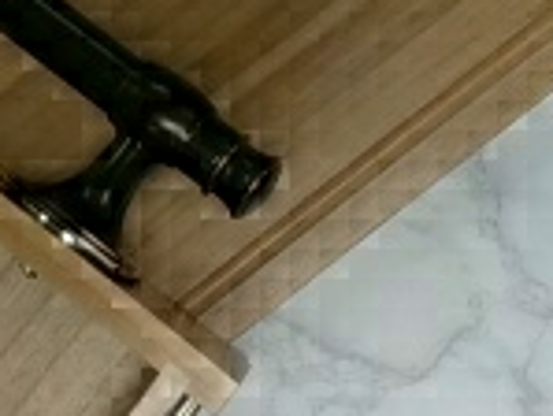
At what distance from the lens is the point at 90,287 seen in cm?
34.3

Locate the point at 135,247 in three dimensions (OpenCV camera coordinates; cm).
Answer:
(-5.4, 1.5, 43.4)

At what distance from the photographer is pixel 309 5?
17.27 inches

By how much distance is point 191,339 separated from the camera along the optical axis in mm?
353

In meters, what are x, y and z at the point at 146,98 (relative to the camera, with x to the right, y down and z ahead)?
(-0.042, -0.036, 0.370)

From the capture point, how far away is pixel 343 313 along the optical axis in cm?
44.8

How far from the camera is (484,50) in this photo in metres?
0.44

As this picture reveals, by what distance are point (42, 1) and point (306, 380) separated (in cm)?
17.7

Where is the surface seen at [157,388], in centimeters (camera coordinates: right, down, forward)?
(-3.6, 5.5, 35.1)

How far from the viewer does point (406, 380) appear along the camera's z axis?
0.45 meters

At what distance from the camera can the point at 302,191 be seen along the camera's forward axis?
43.5 centimetres

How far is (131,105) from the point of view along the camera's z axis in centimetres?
37.0

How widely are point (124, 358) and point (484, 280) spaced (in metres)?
0.14

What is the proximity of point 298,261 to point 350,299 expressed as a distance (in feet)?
0.10

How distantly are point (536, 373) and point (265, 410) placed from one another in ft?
0.33

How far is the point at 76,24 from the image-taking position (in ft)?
1.23

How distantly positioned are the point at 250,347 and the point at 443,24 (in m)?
0.14

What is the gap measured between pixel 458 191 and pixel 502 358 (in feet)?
0.21
